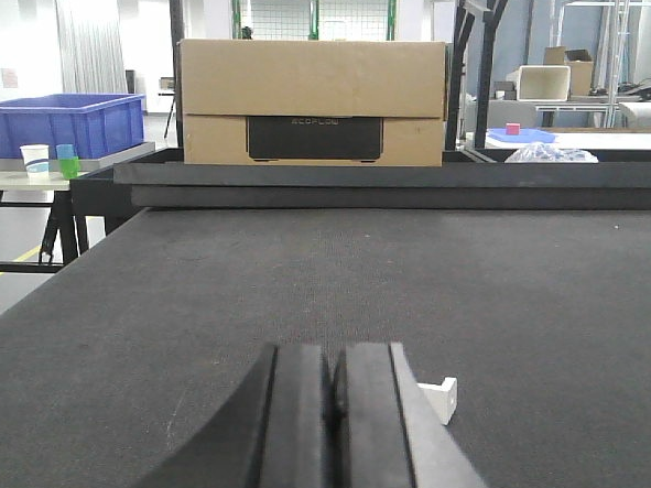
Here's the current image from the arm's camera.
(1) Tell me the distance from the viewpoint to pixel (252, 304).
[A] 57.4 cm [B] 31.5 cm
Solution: A
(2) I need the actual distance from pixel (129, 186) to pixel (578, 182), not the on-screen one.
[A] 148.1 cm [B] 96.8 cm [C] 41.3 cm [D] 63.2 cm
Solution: B
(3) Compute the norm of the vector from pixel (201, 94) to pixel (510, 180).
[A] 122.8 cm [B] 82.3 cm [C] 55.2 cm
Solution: C
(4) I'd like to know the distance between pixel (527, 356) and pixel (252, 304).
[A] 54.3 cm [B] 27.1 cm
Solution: B
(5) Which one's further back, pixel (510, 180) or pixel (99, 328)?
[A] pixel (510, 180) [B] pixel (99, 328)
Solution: A
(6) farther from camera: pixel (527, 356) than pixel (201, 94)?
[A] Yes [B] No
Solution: B
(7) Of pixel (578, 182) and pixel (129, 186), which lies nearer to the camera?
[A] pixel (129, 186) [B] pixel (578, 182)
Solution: B
